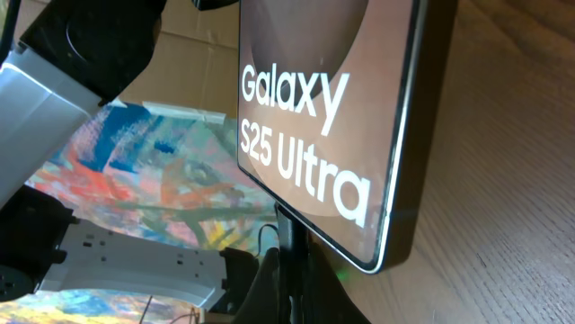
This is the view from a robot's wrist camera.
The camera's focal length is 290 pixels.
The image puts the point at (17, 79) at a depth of 170 millimeters.
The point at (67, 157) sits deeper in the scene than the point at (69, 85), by 741 millimeters.
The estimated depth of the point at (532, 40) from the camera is 218 millimeters.
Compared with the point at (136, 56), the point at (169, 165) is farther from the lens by 839 millimeters.
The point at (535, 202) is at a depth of 206 millimeters.
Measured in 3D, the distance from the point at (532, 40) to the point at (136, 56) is 282 millimeters.
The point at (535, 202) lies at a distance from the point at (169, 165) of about 996 millimeters.
